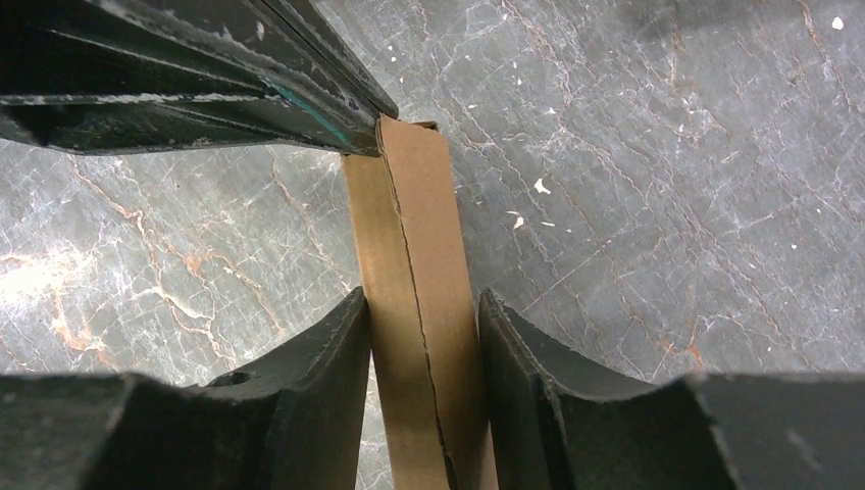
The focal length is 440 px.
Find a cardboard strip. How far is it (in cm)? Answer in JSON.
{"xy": [401, 183], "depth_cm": 12.1}
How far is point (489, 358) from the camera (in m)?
0.107
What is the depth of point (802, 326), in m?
0.260
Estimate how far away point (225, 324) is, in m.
0.266
